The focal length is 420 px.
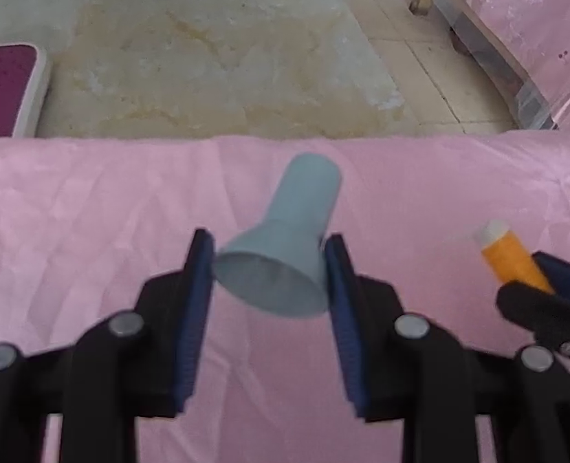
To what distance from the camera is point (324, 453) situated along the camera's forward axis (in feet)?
0.492

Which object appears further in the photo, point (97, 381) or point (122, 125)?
point (122, 125)

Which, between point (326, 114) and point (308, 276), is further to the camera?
point (326, 114)

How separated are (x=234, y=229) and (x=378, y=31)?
175.9 cm

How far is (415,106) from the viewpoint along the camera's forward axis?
4.734 feet

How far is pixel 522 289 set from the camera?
0.142m

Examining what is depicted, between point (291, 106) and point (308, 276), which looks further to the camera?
point (291, 106)

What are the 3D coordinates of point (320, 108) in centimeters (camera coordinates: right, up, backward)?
(12.0, 40.1, -134.7)

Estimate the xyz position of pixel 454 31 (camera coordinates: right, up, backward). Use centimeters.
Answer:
(80.3, 88.8, -169.6)

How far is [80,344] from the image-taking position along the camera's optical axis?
0.241 ft

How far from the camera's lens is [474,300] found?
19.5 centimetres

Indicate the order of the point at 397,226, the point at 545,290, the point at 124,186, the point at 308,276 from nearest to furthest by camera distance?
the point at 308,276 → the point at 545,290 → the point at 124,186 → the point at 397,226

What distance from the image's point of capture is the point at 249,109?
50.68 inches

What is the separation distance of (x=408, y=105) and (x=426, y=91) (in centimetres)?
13.9

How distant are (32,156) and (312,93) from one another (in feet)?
4.216

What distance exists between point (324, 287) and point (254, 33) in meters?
1.601

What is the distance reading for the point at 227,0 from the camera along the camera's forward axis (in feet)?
5.249

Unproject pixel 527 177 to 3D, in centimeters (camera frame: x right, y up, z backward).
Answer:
(16.0, 2.8, -24.6)

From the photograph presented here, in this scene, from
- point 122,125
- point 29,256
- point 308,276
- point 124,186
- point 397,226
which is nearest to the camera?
point 308,276

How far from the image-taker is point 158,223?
7.24 inches

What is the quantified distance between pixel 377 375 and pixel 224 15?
1.727 m

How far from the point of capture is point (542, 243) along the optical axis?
0.221 metres

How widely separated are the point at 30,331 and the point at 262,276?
108mm
